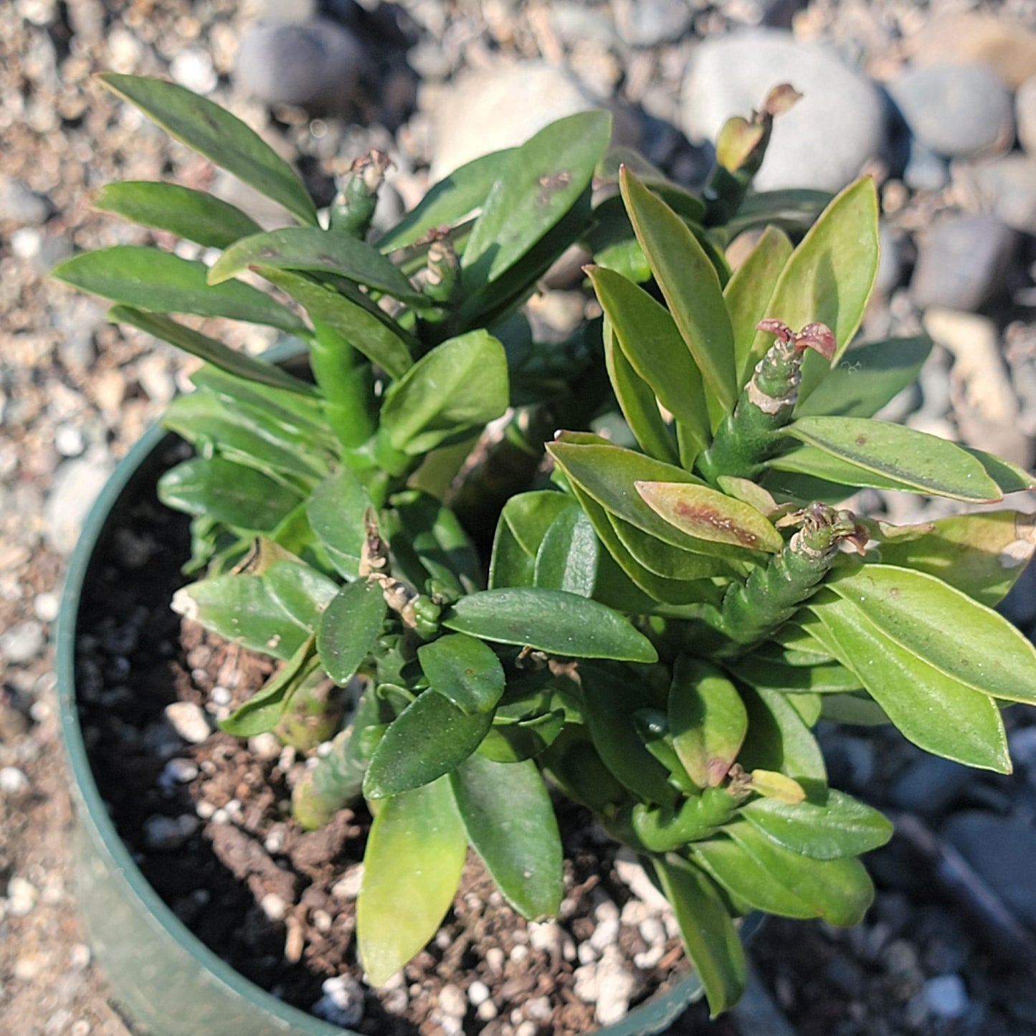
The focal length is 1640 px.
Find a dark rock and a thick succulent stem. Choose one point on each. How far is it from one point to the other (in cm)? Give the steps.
Dark rock: pixel (963, 262), depth ≈ 48.3 cm
Thick succulent stem: pixel (763, 403), depth ≈ 26.2 cm
Offset across the image ≈ 10.8 cm
Depth offset = 48.3 - 26.2 = 22.1 cm
Total distance = sqrt(offset across the image^2 + depth offset^2) = sqrt(10.8^2 + 22.1^2) = 24.6 cm
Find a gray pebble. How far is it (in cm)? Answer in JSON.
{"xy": [800, 130], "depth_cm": 49.0}
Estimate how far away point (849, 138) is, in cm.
49.5
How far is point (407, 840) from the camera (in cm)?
29.4
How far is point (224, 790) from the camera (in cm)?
34.0
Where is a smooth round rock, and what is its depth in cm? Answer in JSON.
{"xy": [507, 111], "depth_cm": 46.1}
